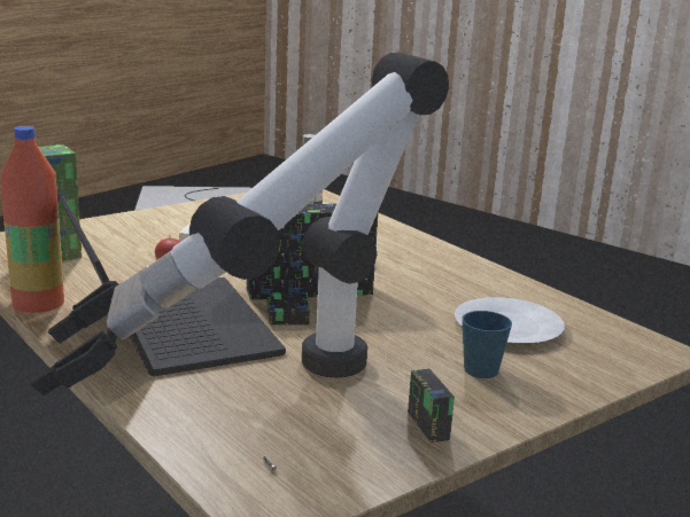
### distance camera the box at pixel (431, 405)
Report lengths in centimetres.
122 centimeters

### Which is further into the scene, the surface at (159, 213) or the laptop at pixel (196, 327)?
the surface at (159, 213)

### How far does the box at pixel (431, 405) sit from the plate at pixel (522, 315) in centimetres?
47 centimeters

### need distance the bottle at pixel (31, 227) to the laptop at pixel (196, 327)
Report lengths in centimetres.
32 centimeters

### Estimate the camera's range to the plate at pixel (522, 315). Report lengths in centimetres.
164 centimeters

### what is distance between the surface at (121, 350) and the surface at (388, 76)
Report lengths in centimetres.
60 centimeters

